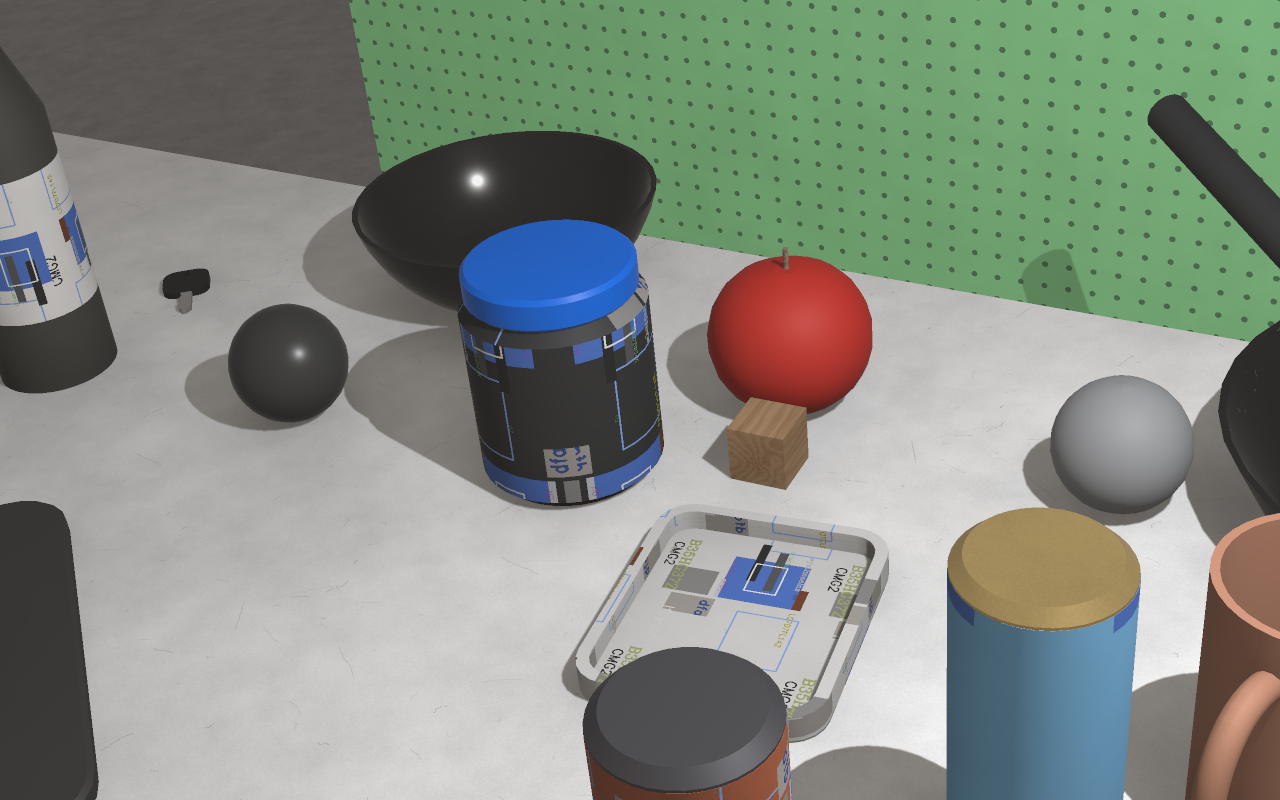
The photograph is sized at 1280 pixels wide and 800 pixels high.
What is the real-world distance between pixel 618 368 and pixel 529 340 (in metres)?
0.041

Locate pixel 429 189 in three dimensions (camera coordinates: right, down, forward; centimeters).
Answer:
(-11.7, -11.7, 95.5)

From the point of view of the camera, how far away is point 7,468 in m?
0.819

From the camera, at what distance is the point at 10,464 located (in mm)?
822

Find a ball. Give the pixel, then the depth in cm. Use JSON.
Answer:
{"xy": [1122, 444], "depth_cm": 67.5}

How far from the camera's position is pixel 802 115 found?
1277 millimetres

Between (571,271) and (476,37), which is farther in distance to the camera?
(476,37)

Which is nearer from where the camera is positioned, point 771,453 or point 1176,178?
point 771,453

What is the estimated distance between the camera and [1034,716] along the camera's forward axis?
479 mm

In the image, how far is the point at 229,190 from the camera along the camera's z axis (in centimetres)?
106.5

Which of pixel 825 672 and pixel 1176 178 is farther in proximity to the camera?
pixel 1176 178

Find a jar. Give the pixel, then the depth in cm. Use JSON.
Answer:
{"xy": [561, 361], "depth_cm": 70.4}

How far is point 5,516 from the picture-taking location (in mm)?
767

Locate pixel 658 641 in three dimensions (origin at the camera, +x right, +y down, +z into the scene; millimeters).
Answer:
(7, 94, 665)

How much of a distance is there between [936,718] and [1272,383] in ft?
0.751

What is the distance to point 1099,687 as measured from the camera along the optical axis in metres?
0.475

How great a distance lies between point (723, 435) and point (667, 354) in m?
0.080

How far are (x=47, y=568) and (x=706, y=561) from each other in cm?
28.1

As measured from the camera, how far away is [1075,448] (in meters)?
0.685
